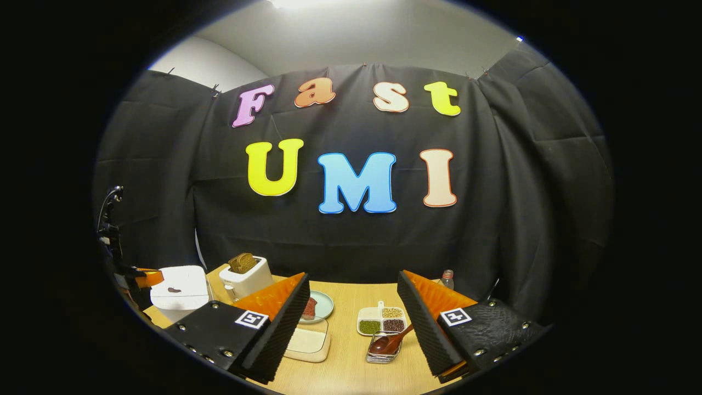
**Question:** Is point (x=434, y=191) more distant from the camera than 0.5 meters? Return a boolean.
**Answer:** True

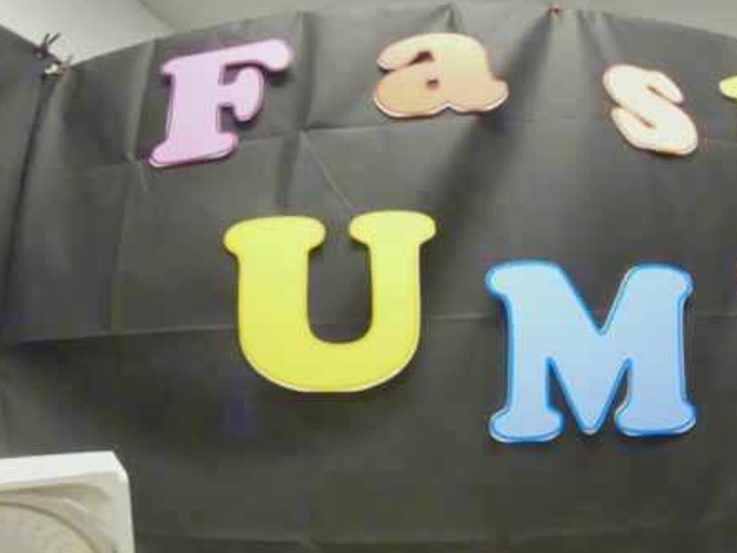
**Question:** Is point (x=570, y=452) more distant from the camera than 1 meter? Return a boolean.
**Answer:** False

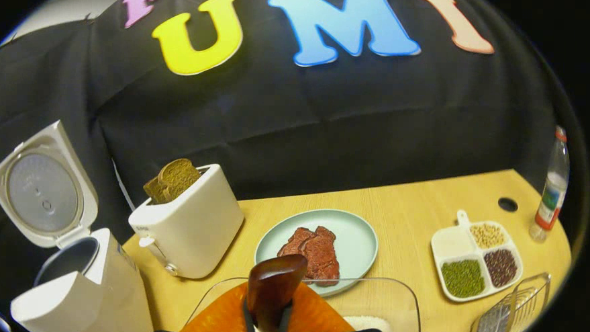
**Question:** Is point (x=222, y=112) more distant from the camera than 0.5 meters? Return a boolean.
**Answer:** True

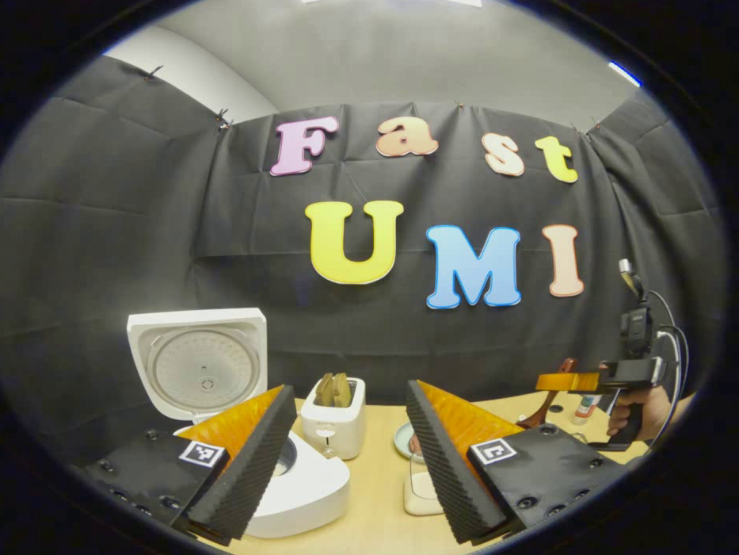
**Question:** Is point (x=255, y=135) more distant from the camera than 0.42 meters? Return a boolean.
**Answer:** True

